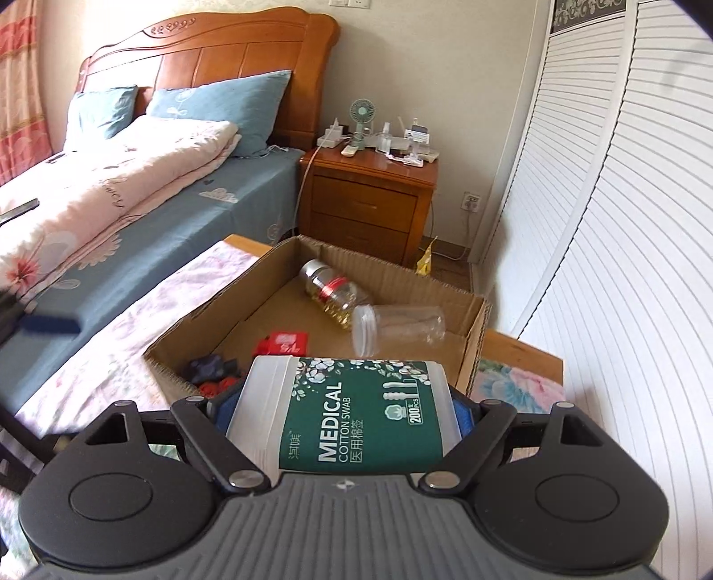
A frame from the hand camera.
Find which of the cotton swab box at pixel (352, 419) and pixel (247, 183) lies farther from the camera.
pixel (247, 183)
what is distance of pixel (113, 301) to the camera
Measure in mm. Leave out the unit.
506
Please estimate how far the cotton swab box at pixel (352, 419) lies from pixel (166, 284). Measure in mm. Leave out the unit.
420
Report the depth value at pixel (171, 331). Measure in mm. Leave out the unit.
265
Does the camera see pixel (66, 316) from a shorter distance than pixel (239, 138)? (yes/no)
yes
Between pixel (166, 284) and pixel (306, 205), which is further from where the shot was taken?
pixel (306, 205)
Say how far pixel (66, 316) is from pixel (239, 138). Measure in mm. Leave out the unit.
847
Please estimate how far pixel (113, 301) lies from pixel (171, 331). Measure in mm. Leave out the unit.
366
